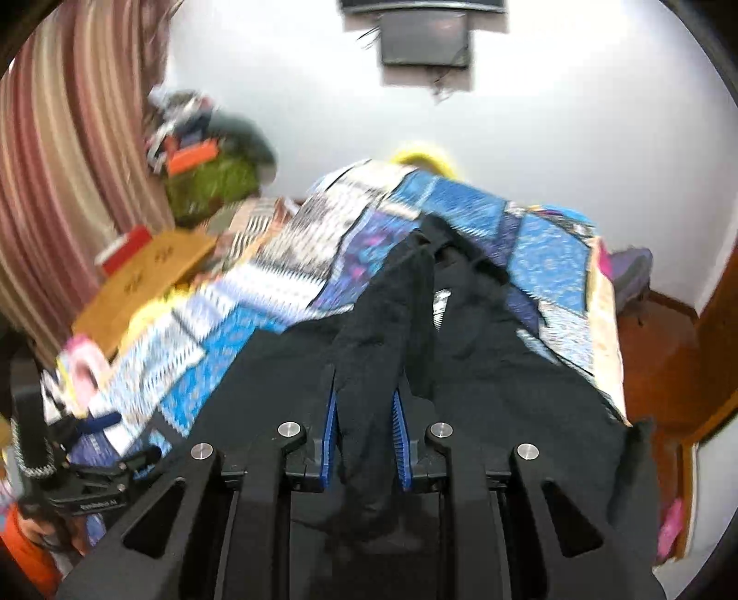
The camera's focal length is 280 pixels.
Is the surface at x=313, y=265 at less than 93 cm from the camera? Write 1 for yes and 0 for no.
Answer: 1
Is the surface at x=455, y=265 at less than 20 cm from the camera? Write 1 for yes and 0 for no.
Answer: 0
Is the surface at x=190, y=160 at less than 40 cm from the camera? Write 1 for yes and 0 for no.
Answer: 0
